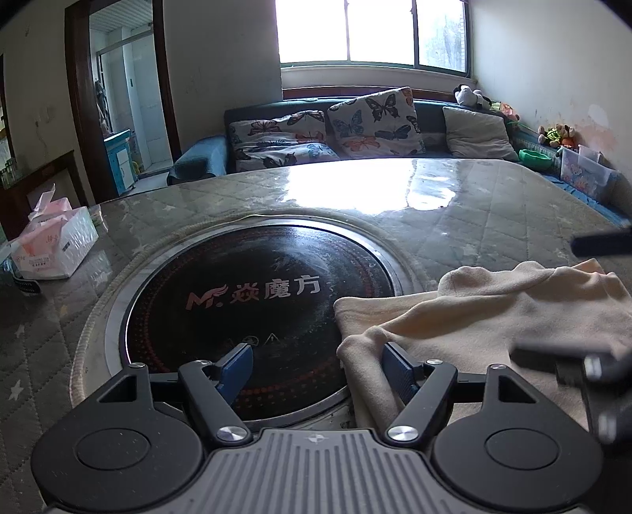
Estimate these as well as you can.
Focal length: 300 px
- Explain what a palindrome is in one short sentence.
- A palindrome is a word or phrase that reads the same forwards and backwards.
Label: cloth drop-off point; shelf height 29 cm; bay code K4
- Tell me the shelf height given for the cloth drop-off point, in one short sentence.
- The shelf height is 29 cm.
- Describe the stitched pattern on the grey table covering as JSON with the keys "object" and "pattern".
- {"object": "grey table covering", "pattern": "quilted diamonds"}
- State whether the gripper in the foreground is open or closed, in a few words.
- It is open.
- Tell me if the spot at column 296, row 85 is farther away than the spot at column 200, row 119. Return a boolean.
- true
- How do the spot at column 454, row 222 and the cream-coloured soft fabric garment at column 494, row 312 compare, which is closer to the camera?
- the cream-coloured soft fabric garment
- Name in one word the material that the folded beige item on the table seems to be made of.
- Fabric
